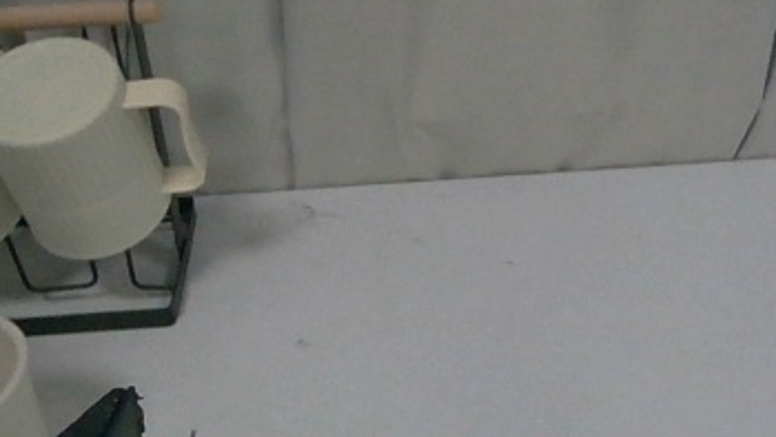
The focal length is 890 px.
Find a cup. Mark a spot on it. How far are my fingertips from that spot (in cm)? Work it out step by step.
Where the fingertips would meet: pixel (462, 393), depth ≈ 10.0 cm
Cup: pixel (60, 123), depth ≈ 41.9 cm
Forward = object depth − fingertip depth = 41.9 − 10.0 = 31.9 cm
Right of the fingertips ≈ -16.6 cm
Down from the fingertips ≈ -5.7 cm
Distance = √(forward² + right² + down²) = √(31.9² + (-16.6)² + (-5.7)²) = 36.4 cm
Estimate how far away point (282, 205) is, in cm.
64.0
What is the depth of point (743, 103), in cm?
63.2
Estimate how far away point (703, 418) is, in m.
0.449
